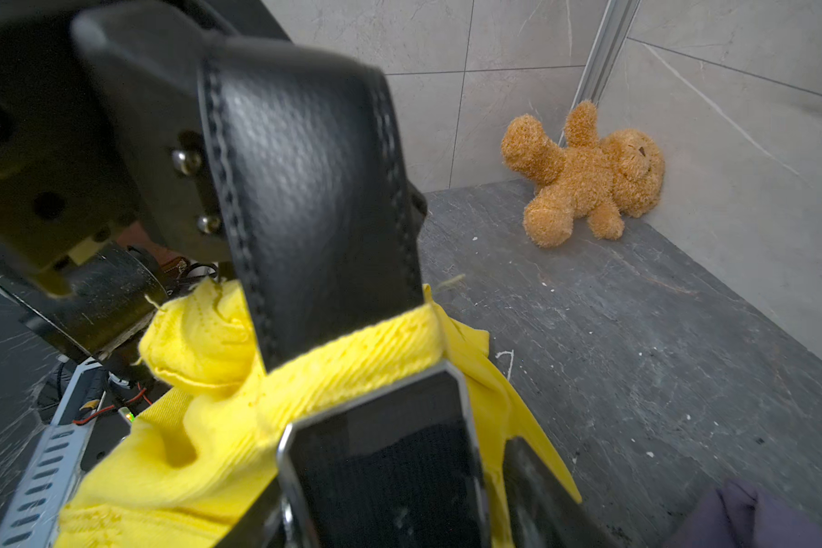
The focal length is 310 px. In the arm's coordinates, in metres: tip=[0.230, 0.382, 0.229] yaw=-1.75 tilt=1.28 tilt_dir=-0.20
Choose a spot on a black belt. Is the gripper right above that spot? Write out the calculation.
Black belt: pixel (307, 190)
Going straight down, the gripper lands at: (422, 449)
Error right in the picture ≈ -0.026 m
Error up in the picture ≈ 0.017 m
Picture right, in the arm's axes = (cos(yaw), sin(yaw)) = (cos(-1.75), sin(-1.75)) = (-0.178, -0.984)
Picture up, in the arm's axes = (-sin(yaw), cos(yaw)) = (0.984, -0.178)
Move = error right × picture right + error up × picture up = -0.026 × (-0.178, -0.984) + 0.017 × (0.984, -0.178) = (0.021, 0.023) m
New position = tip + move = (0.230, 0.382) + (0.021, 0.023) = (0.251, 0.405) m
Distance to move = √(0.021² + 0.023²) = 0.031 m
Lined up (within 0.02 m)? 0.031 ≥ 0.02, so no
